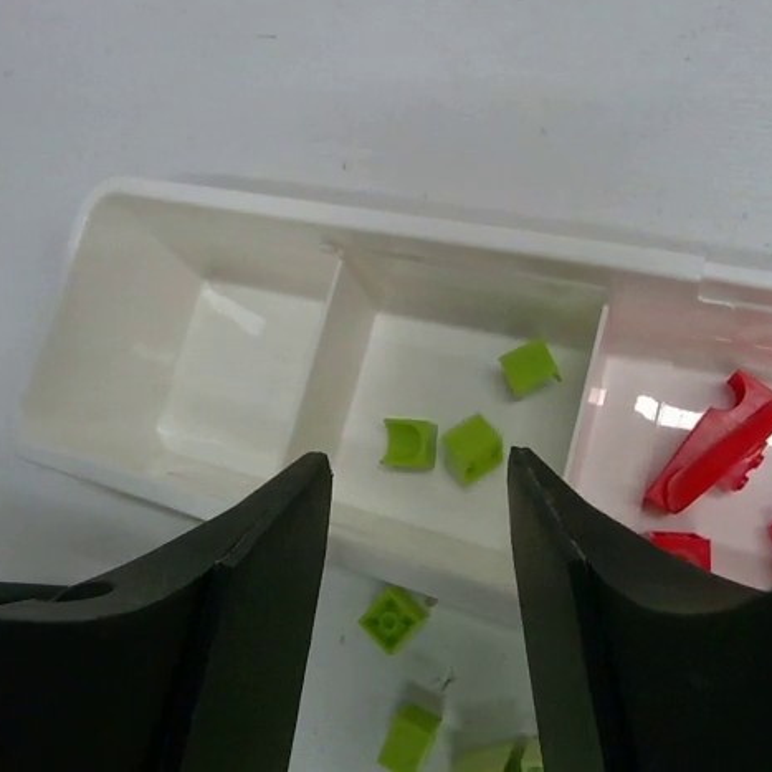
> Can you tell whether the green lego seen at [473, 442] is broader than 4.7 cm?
No
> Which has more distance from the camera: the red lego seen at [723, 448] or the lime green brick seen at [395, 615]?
The lime green brick
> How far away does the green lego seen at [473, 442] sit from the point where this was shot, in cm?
~21.9 cm
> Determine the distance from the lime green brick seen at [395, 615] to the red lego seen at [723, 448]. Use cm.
~11.6 cm
